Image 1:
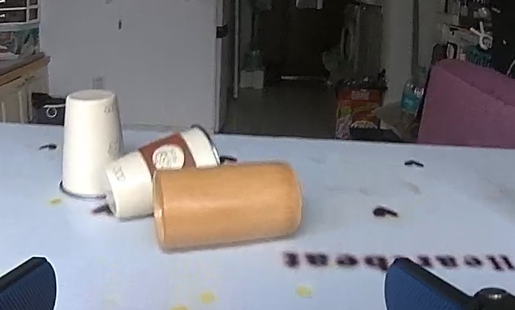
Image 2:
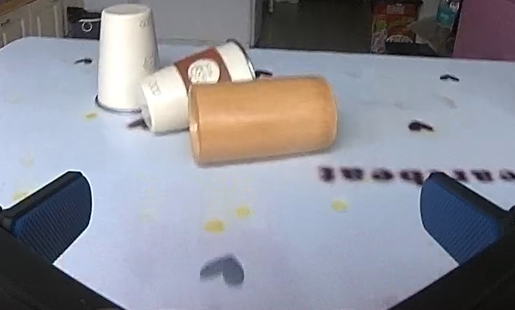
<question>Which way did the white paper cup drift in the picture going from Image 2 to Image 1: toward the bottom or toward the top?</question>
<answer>toward the bottom</answer>
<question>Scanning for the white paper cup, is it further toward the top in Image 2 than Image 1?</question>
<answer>yes</answer>
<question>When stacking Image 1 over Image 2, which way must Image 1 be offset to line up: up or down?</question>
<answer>up</answer>
